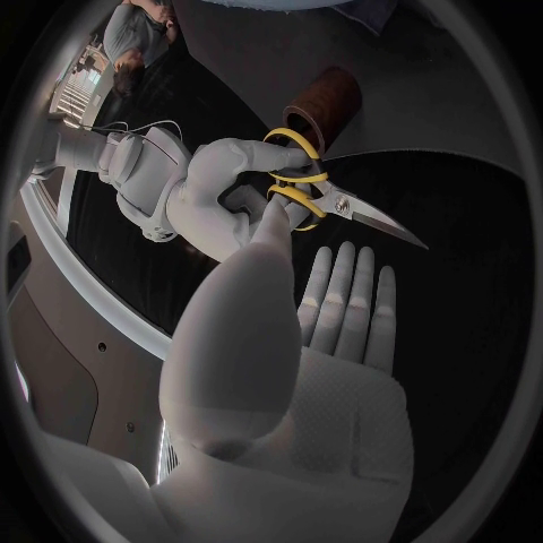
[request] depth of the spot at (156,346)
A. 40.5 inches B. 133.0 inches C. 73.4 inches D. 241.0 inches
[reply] A
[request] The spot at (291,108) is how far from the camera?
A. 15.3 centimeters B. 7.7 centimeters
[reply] A
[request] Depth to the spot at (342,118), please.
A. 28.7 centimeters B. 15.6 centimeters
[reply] B
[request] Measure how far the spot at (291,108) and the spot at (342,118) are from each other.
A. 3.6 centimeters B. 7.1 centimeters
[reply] B
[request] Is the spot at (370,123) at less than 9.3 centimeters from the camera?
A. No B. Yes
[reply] A
